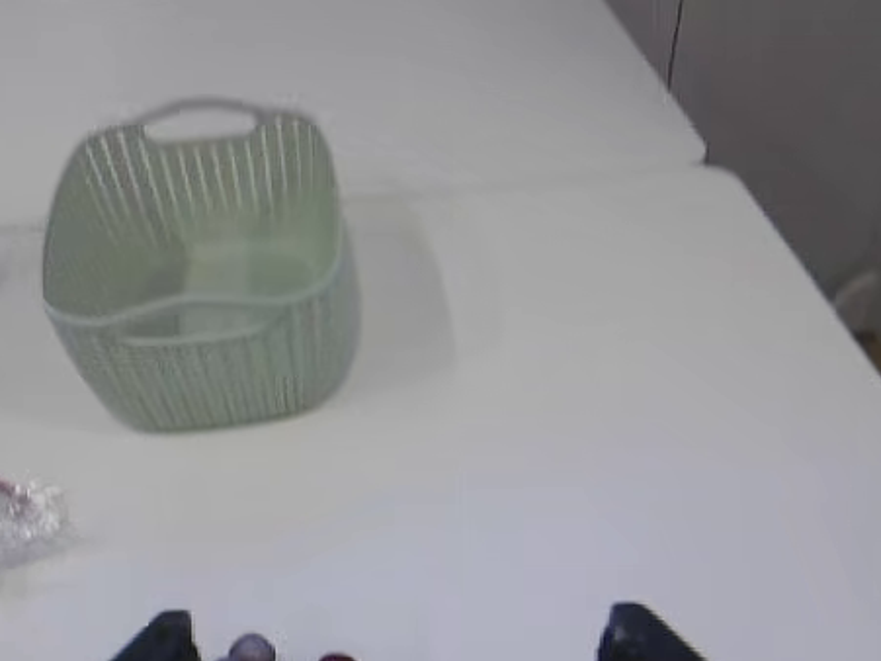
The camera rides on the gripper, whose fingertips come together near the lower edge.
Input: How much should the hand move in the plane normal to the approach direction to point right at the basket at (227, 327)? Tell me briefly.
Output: You'd move 7.3 cm left and 7.1 cm down.
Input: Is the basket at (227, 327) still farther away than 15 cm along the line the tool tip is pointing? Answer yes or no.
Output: Yes.
